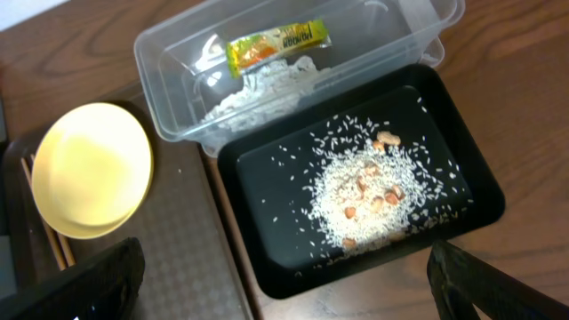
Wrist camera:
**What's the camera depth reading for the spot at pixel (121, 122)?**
0.411 m

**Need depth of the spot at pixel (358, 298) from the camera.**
0.332 m

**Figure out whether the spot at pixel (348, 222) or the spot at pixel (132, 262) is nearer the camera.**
the spot at pixel (132, 262)

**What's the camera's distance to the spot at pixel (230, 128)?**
0.328 m

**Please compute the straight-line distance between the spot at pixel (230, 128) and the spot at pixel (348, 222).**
0.177 m

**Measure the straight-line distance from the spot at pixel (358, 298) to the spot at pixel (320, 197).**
0.123 m

